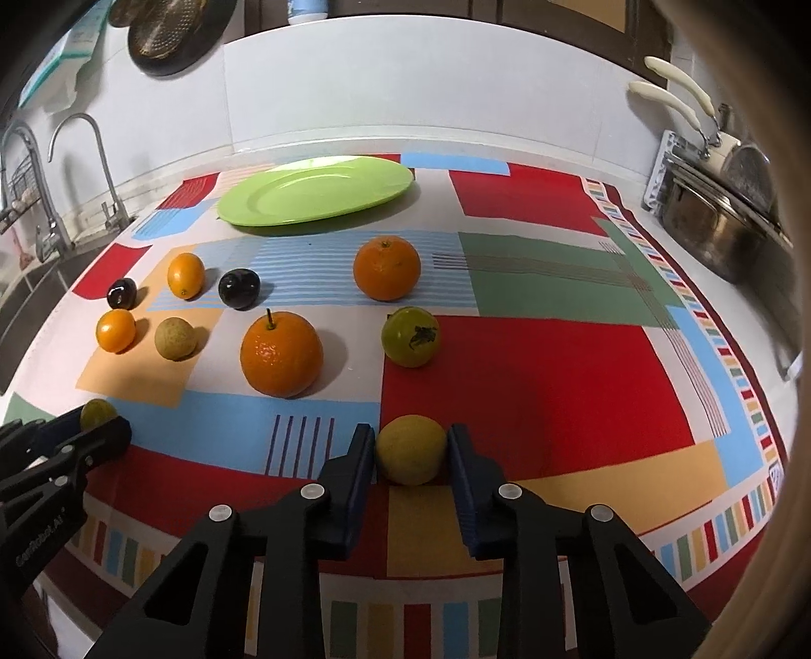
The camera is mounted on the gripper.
To get the yellow fruit at pixel column 411, row 449 to the green fruit at pixel column 411, row 336, which way does it have to go in the frame: down or up?
up

Does the green fruit at pixel column 411, row 336 come in narrower than 50 mm?
yes

If the yellow fruit at pixel column 411, row 449 marks the destination, how far should the patchwork cloth at pixel column 532, row 386 travel left/right, up/down and forward/back as the camera sees it?
left by 64 mm, down by 16 mm, back by 49 mm

